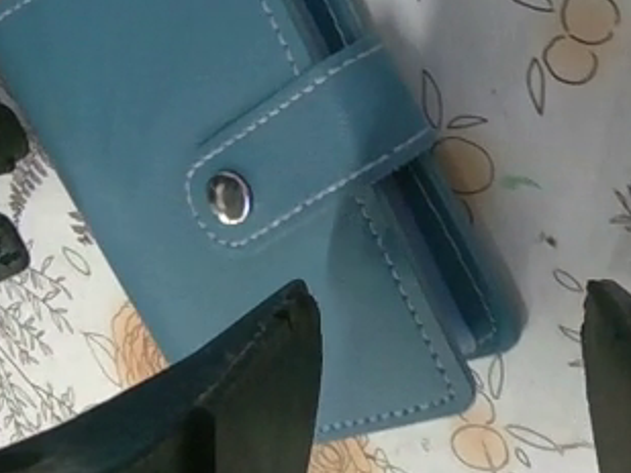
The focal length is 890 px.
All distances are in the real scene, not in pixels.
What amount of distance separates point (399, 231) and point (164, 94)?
0.050 m

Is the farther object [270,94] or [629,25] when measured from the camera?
[270,94]

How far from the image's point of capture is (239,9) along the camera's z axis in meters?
0.150

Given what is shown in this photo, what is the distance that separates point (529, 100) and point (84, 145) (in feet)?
0.286

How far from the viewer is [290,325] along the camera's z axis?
12.5 centimetres

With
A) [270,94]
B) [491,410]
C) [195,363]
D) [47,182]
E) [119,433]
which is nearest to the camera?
[119,433]

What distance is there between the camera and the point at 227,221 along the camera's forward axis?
16.6 centimetres

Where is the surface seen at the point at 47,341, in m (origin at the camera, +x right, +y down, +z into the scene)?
(-0.069, 0.027, 0.247)

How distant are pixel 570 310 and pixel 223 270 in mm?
66

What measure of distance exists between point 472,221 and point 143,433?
0.292ft

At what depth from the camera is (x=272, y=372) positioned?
0.112 m

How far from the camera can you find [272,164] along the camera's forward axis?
0.512ft

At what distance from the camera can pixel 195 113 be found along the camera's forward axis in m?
0.163

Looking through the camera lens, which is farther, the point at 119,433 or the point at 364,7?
the point at 364,7

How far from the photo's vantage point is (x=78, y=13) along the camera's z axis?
16.8 cm

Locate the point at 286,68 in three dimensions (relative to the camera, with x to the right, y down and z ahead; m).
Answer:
(-0.004, -0.028, 0.150)

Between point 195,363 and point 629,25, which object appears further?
point 629,25

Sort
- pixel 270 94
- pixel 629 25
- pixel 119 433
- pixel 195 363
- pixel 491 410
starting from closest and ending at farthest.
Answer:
pixel 119 433, pixel 195 363, pixel 629 25, pixel 270 94, pixel 491 410

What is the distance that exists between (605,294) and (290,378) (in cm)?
4.9

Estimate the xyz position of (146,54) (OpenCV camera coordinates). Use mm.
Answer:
(-30, -33, 163)

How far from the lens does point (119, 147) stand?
17.5cm

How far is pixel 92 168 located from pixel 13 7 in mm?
34

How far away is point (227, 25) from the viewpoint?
0.500 feet
